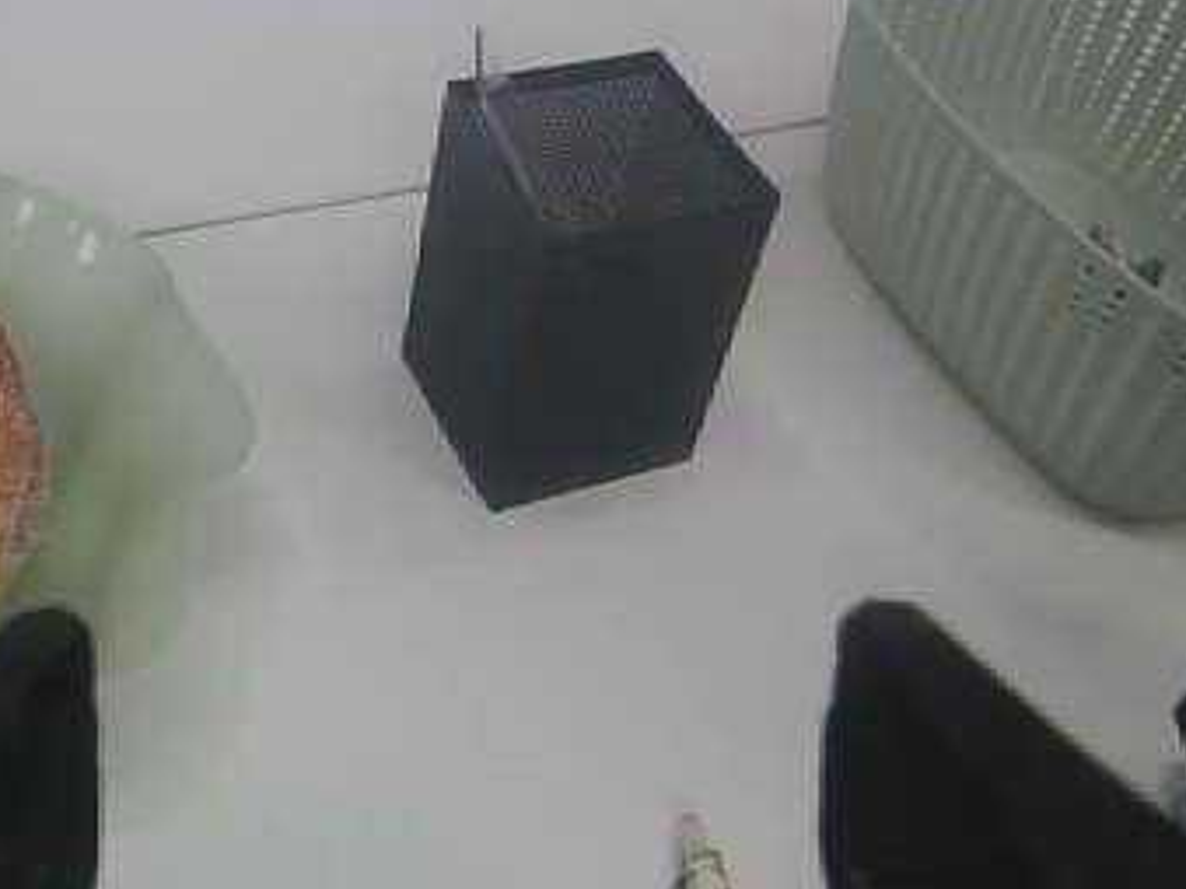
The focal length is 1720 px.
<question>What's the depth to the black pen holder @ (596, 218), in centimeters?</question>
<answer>around 44.7cm</answer>
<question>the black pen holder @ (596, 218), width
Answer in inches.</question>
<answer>around 3.7in</answer>
